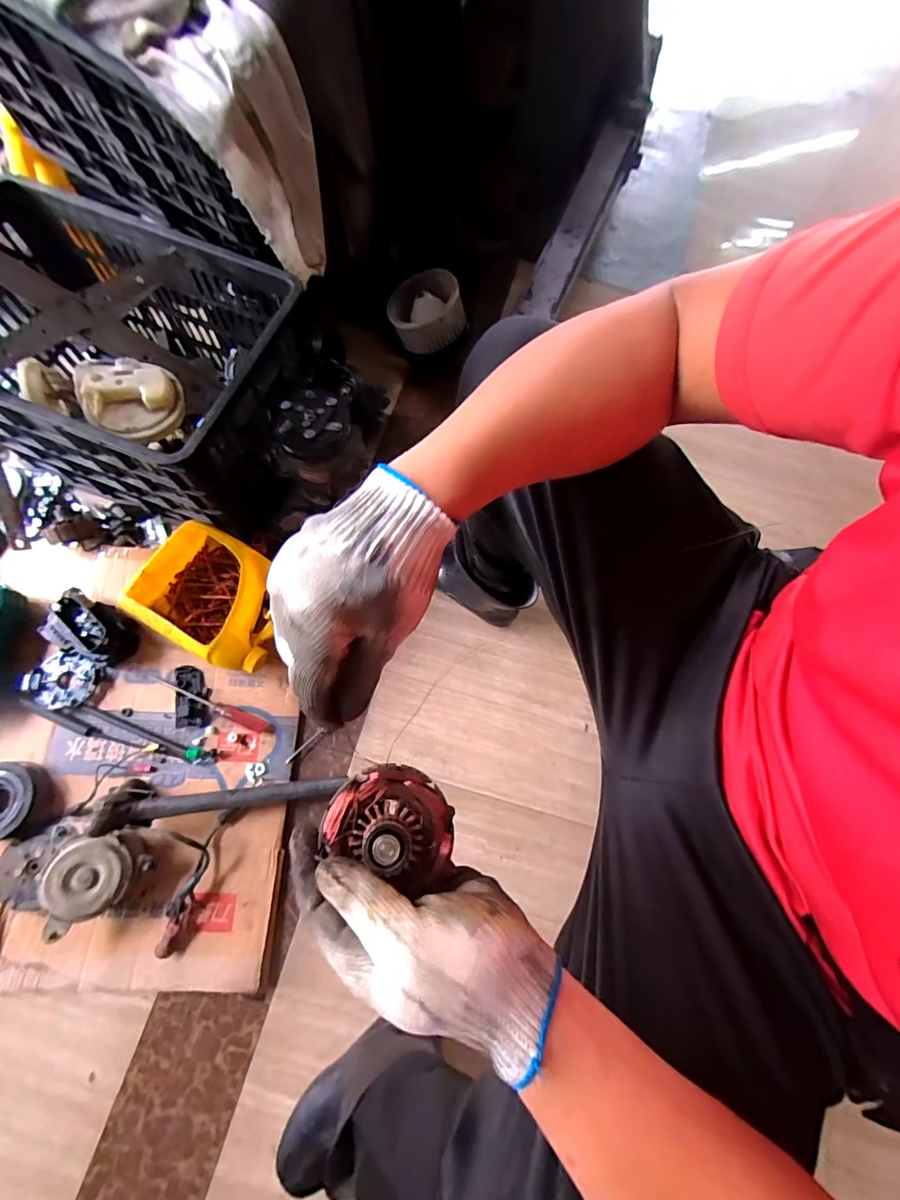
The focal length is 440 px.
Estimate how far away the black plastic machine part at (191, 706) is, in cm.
70.0
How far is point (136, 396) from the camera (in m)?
0.556
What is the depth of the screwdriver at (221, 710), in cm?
70.3
